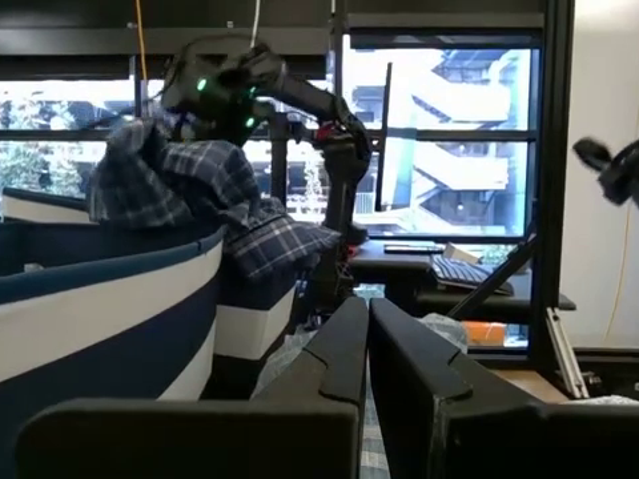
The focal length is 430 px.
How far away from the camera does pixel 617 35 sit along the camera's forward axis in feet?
8.397

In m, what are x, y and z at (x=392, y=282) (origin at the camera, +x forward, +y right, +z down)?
(1.107, 0.185, 0.111)

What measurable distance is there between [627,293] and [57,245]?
3.059m

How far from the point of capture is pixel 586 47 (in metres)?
2.572

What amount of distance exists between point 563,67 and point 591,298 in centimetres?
241.4

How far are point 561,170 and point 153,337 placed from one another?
27.34 inches

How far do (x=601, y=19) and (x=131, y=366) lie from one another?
3.231 metres

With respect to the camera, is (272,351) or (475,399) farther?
(272,351)

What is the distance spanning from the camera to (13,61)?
2.598 metres

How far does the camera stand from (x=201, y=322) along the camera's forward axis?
381mm

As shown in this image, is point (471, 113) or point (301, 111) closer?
point (301, 111)

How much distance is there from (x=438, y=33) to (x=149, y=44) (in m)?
1.783

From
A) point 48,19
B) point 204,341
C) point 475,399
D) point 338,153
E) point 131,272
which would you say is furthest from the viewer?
point 48,19

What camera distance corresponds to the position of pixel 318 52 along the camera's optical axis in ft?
8.515

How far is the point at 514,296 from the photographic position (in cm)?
102.7

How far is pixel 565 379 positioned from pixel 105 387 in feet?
2.310

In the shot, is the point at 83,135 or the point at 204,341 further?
the point at 83,135

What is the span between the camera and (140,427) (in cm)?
3.5

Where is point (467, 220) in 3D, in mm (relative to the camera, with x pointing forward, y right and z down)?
(3043, 1045, -135)

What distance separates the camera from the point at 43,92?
9.169 ft

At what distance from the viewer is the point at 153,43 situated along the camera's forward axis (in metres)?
2.546

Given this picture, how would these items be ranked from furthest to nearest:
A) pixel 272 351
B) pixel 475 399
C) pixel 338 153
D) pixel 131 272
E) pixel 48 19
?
pixel 48 19
pixel 338 153
pixel 272 351
pixel 131 272
pixel 475 399

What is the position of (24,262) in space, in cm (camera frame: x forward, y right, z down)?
(46.4, -32.2, 2.6)
